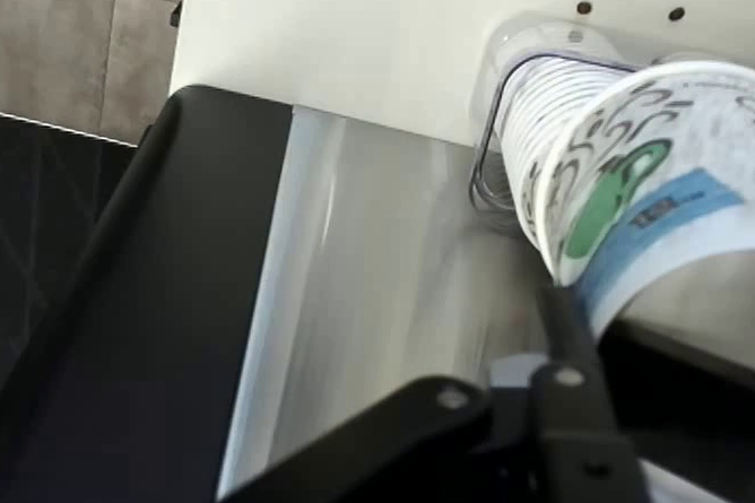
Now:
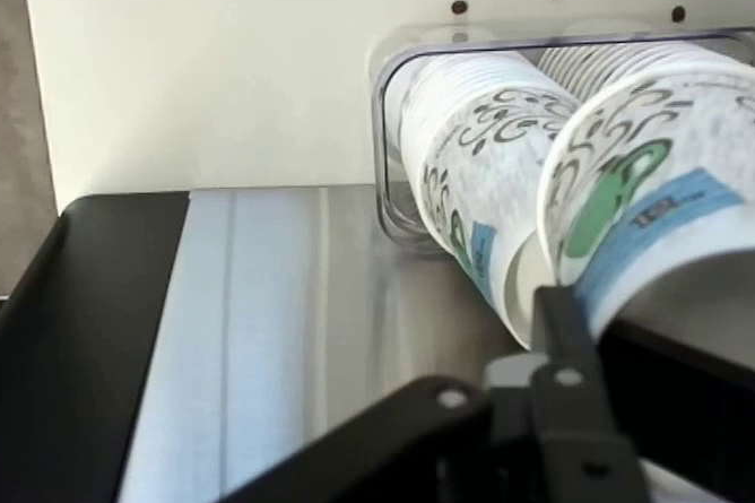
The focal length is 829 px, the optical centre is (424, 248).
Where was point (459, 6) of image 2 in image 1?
[584, 7]
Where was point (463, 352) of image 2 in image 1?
[514, 328]
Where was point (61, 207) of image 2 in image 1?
[170, 86]
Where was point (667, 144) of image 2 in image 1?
moved
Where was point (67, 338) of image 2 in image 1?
[189, 225]
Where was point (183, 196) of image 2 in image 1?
[287, 109]
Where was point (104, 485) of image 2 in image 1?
[225, 369]
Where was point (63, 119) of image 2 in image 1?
[200, 10]
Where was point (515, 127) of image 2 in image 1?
hidden
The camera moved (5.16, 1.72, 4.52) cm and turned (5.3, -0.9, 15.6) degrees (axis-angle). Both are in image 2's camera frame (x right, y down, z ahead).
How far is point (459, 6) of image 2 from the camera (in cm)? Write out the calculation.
Match in image 1: (584, 7)
Lens distortion: small
With the camera's turn undone = (584, 7) rotated by (-5.3, 0.9, -15.6) degrees = (534, 52)
Disparity in x = 534 - 459 = 75 px
Pixels from centre = 534 - 424 = 110 px
Depth = (focal length * move right - pixels from centre * move ahead) / disparity = (829 * 5.16 - 110 * 4.52) / 75 = (4277.64 - 497.2) / 75 = 3780.44 / 75 = 50.4 cm
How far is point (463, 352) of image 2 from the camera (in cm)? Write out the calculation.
Match in image 1: (514, 328)
Lens distortion: small
With the camera's turn undone = (514, 328) rotated by (-5.3, 0.9, -15.6) degrees = (557, 376)
Disparity in x = 557 - 463 = 94 px
Pixels from centre = 557 - 424 = 133 px
Depth = (focal length * move right - pixels from centre * move ahead) / disparity = (829 * 5.16 - 133 * 4.52) / 94 = (4277.64 - 601.16) / 94 = 3676.48 / 94 = 39.1 cm
